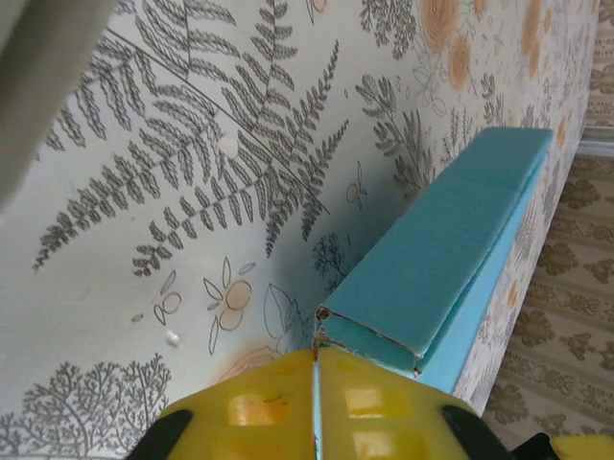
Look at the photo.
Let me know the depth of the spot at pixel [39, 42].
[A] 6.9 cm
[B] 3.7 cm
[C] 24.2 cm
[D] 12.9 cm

[A] 6.9 cm

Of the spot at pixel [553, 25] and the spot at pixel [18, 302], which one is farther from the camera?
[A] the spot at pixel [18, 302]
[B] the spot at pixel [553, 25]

[B] the spot at pixel [553, 25]

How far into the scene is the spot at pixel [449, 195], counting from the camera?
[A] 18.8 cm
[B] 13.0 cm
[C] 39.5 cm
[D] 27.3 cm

[B] 13.0 cm

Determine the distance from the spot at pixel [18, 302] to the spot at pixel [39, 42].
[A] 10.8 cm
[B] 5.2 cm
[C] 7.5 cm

[B] 5.2 cm

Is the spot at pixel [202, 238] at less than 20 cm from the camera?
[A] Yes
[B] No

[A] Yes

